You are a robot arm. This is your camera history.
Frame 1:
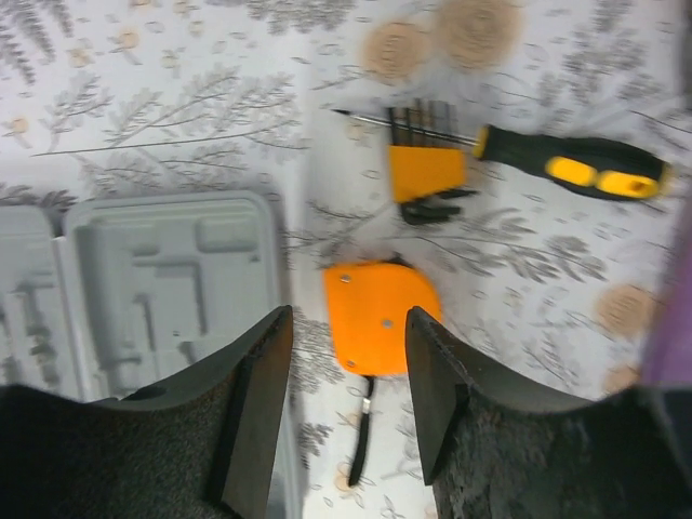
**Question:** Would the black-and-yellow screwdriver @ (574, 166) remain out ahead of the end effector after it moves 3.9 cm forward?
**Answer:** yes

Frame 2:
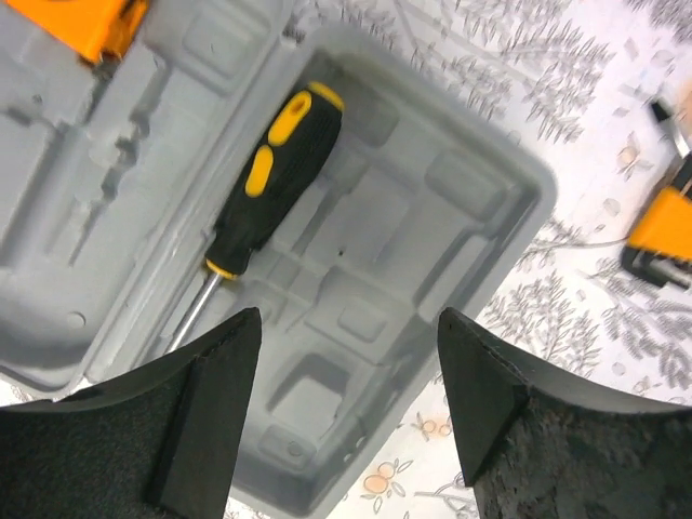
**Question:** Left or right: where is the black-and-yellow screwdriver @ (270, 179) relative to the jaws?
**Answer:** left

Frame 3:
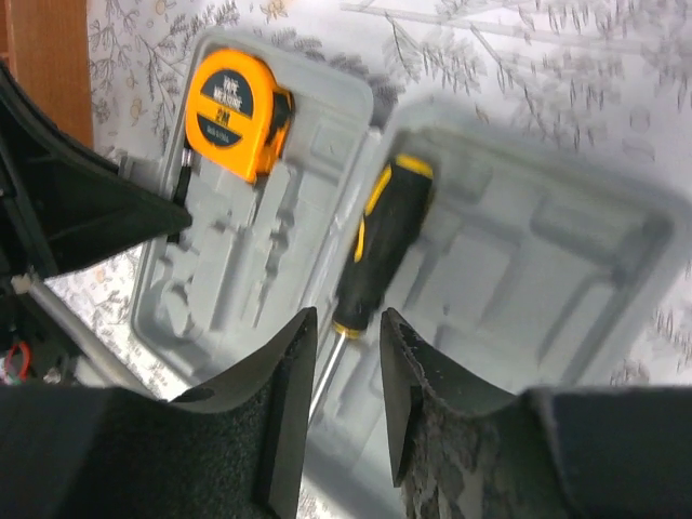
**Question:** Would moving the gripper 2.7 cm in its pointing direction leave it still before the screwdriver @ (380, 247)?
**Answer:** yes

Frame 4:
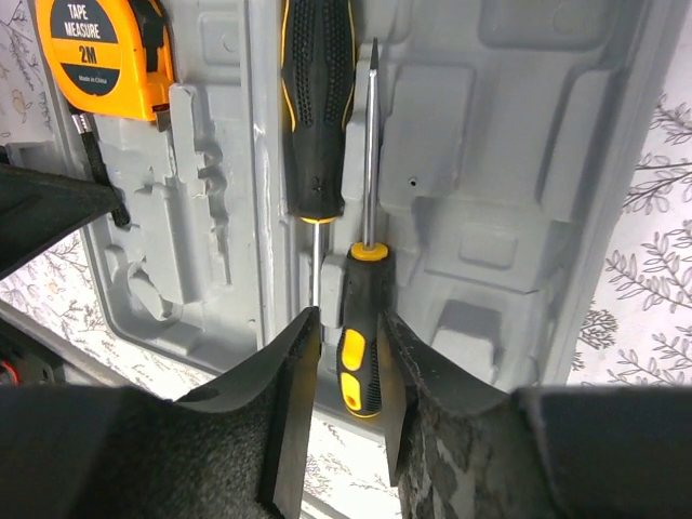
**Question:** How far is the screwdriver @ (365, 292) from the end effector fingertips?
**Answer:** 2.3 cm

